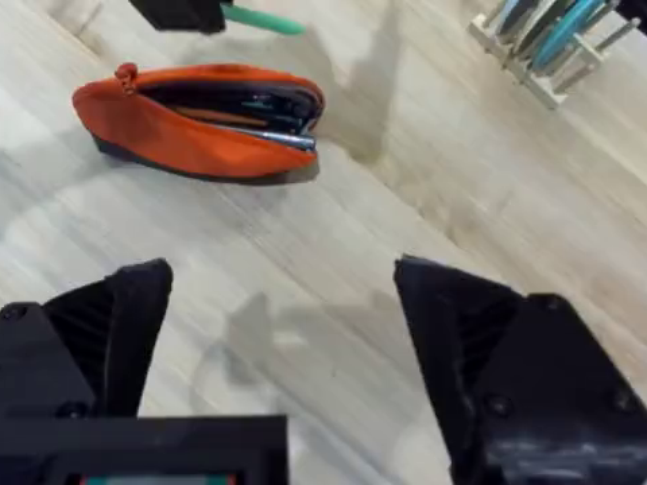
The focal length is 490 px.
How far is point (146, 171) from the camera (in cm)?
50.7
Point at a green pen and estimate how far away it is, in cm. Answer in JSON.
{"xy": [256, 19], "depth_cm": 33.2}
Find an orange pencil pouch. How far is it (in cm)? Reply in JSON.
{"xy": [179, 119], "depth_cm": 41.9}
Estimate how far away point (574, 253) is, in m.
0.507
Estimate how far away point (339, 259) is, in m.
0.501
